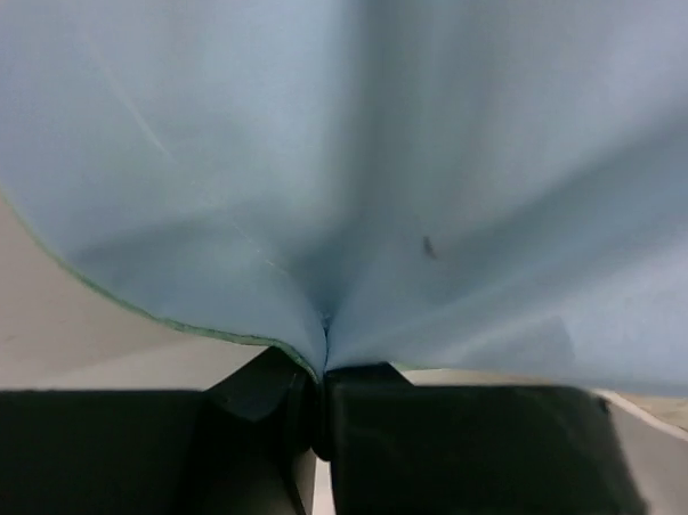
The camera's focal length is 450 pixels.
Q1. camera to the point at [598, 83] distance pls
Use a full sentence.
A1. The distance between the lens and the point at [598, 83] is 14.2 centimetres.

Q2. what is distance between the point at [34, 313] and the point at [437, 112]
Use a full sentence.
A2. The distance from the point at [34, 313] to the point at [437, 112] is 13.6 centimetres.

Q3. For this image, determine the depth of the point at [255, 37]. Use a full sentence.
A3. From the viewpoint of this photo, the point at [255, 37] is 12.0 centimetres away.

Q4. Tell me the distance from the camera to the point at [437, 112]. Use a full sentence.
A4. The distance between the camera and the point at [437, 112] comes out to 13.7 centimetres.

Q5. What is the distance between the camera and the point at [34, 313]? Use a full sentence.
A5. From the lens, the point at [34, 313] is about 13.2 centimetres away.

